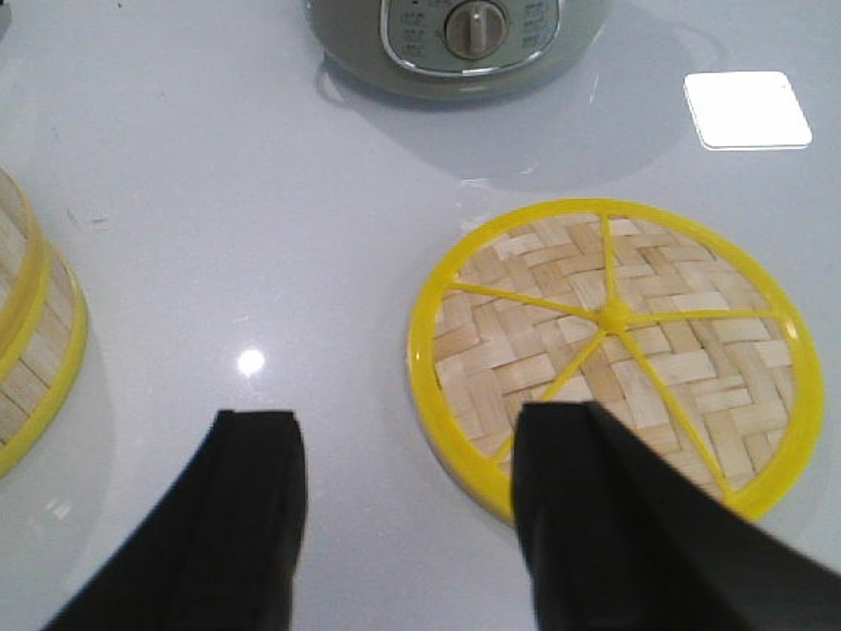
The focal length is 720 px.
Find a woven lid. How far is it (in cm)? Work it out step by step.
Pixel: (613, 345)
Opposite edges: (408, 361), (818, 359)
Apparent size = √((818 - 408)² + (361 - 359)²) = 410 px
Real size ≈ 22.2 cm
Distance from the camera = focal length × real size / apparent size = 720 × 22.2 / 410 = 39.0 cm
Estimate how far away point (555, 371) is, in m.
0.376
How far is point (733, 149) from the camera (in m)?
0.515
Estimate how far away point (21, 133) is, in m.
0.562
